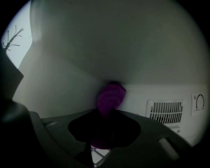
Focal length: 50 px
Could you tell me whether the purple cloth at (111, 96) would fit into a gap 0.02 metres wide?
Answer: no
